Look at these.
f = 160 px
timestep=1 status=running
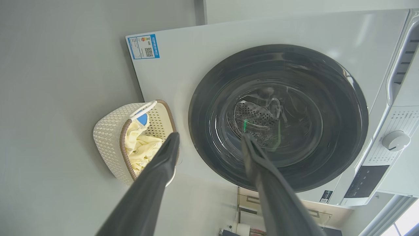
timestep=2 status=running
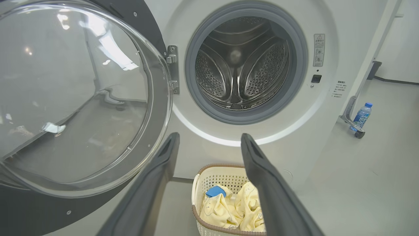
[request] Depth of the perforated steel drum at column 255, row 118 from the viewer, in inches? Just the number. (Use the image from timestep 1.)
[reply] 21.1
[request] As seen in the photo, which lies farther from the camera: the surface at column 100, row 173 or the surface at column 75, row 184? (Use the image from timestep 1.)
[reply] surface at column 100, row 173
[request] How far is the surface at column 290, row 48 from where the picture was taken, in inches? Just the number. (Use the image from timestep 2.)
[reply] 16.0
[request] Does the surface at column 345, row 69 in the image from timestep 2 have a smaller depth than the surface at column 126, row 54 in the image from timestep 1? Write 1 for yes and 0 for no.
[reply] 1
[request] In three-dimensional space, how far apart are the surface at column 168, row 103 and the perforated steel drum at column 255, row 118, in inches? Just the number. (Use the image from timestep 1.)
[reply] 11.7
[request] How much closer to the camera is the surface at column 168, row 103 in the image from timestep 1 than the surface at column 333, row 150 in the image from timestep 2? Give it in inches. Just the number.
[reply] 13.2
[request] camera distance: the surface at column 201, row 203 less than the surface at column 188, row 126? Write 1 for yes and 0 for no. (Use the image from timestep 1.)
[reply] 0
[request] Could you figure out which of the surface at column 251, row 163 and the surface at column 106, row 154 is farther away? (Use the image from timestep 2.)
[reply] surface at column 106, row 154
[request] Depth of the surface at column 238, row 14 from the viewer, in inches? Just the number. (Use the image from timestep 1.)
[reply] 30.9
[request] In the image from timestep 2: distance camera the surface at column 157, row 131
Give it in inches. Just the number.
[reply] 13.3
